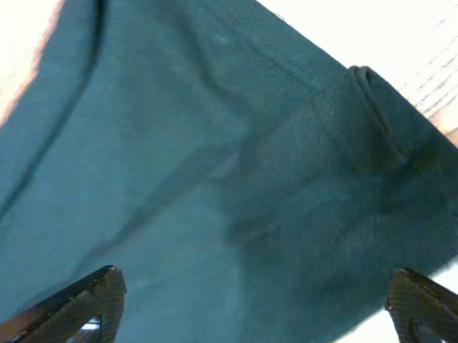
Operator: In the direction the gripper is pointing, how far off is the dark fabric @ (215, 163) in cm? No need to be exact.
Robot: Approx. 10 cm
